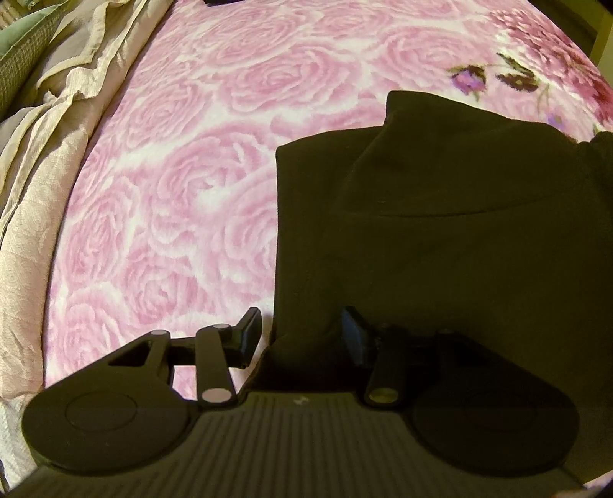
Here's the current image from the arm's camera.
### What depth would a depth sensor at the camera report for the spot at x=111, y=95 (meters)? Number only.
0.330

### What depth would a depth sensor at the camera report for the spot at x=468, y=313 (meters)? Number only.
0.128

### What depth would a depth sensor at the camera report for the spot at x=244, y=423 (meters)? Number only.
0.051

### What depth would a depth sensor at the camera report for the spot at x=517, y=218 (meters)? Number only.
0.132

